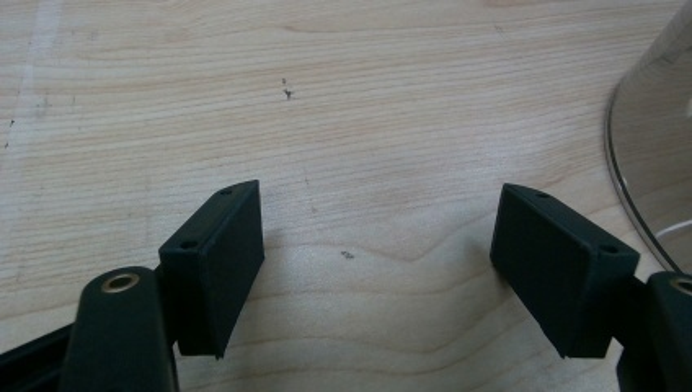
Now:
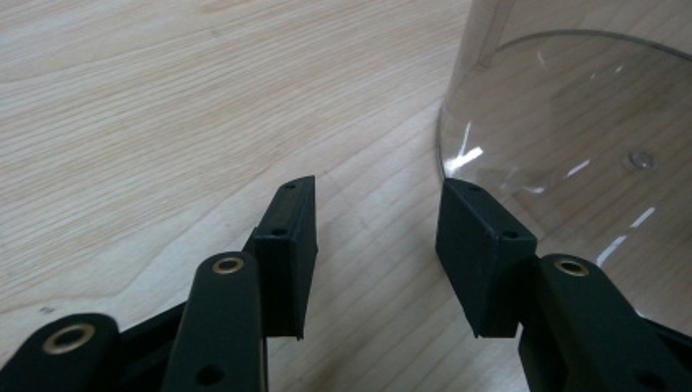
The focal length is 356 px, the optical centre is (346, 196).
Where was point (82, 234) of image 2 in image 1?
[377, 191]
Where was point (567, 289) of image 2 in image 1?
on the gripper
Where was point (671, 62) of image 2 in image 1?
out of view
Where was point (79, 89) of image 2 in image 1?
[369, 52]
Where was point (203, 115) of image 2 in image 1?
[490, 107]
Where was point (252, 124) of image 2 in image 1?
[541, 130]
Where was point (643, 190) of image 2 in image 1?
out of view
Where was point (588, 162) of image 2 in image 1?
out of view
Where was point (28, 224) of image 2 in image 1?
[328, 167]
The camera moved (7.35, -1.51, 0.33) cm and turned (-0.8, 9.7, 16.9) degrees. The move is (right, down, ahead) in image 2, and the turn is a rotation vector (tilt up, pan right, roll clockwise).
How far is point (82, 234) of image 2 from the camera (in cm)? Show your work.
In image 1: (377, 191)
Lens distortion: small
Without the rotation = (377, 191) rotated by (0.8, -9.7, -16.9) degrees = (314, 186)
Disparity in x = 314 - 82 = 232 px
Pixels from centre = 314 - 346 = -32 px
Depth = (focal length * move right - pixels from centre * move ahead) / disparity = (356 * 7.35 - (-32) * 0.33) / 232 = (2616.6 - (-10.56)) / 232 = 2627.16 / 232 = 11.3 cm
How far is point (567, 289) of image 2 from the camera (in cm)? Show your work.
In image 1: it moves with the camera, so can't triangulate
Depth ≈ 6.0 cm
